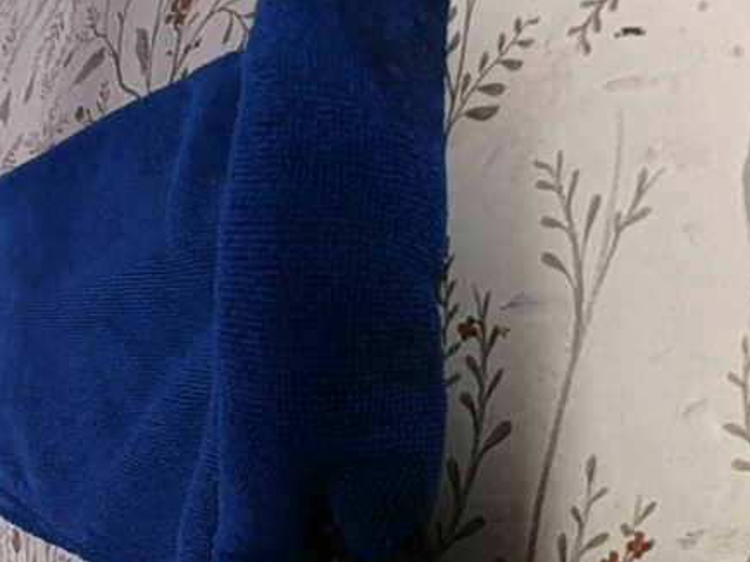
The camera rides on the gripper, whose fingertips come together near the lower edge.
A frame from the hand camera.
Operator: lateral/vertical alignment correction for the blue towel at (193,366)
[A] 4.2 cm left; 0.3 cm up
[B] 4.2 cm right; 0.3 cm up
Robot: [A]
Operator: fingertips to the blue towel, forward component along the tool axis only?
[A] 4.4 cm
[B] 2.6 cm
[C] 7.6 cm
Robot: [A]
